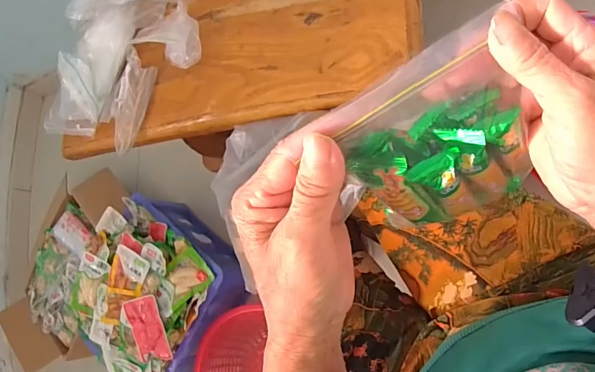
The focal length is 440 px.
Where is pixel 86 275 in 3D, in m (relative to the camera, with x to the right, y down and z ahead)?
(-0.484, 0.192, 0.897)

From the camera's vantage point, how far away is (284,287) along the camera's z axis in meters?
0.23

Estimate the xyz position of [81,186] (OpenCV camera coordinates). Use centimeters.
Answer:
(-60.9, -0.7, 112.6)

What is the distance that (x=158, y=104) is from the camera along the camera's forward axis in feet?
1.91

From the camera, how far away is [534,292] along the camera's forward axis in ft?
1.21

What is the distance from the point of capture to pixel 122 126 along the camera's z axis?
1.907 ft

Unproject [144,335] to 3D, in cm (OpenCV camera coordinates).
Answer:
(-32.7, 30.2, 83.9)

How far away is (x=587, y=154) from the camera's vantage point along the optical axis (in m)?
0.17

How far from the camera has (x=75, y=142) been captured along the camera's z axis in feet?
2.16

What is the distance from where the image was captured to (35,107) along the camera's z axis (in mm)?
1503

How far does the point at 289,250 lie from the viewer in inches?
8.52

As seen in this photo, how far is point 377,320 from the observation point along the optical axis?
44.8 centimetres

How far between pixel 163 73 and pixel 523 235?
503 millimetres
